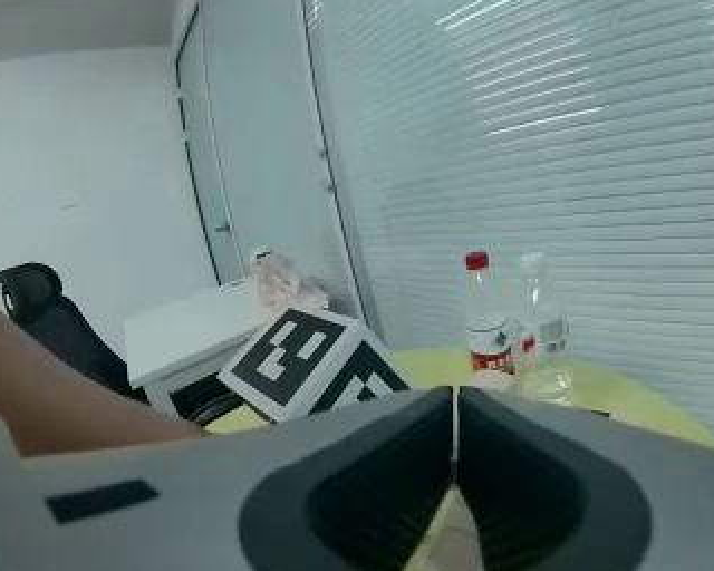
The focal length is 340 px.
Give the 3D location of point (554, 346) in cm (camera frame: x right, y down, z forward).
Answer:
(23.3, 8.3, 36.4)

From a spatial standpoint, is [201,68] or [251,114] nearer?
[251,114]

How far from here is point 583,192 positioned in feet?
1.43

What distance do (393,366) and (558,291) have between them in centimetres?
47.7

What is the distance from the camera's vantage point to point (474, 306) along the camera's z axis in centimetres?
45.7

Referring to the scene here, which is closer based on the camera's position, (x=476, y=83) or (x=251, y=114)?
(x=476, y=83)

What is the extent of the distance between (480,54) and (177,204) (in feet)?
8.75

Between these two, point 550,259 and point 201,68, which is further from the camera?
point 201,68

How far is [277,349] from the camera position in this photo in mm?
195

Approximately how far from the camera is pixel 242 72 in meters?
1.28

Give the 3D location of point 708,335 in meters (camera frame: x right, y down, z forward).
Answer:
(0.510, 0.105, 0.336)

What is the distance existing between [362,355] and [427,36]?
66.1 centimetres

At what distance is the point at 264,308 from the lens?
1.18 meters

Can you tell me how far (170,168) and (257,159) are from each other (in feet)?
5.33

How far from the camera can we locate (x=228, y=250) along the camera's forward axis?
2.16 meters

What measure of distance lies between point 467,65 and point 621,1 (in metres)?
0.29

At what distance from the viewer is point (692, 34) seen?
0.21 metres

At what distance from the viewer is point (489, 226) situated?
60.8 centimetres

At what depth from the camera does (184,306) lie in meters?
1.49

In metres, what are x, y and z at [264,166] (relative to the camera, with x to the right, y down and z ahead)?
(-0.382, -0.459, 1.311)

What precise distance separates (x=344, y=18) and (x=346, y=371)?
0.90m

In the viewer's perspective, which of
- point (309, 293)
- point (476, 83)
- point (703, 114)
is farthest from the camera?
point (309, 293)

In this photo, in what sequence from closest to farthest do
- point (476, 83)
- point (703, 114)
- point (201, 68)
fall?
point (703, 114)
point (476, 83)
point (201, 68)
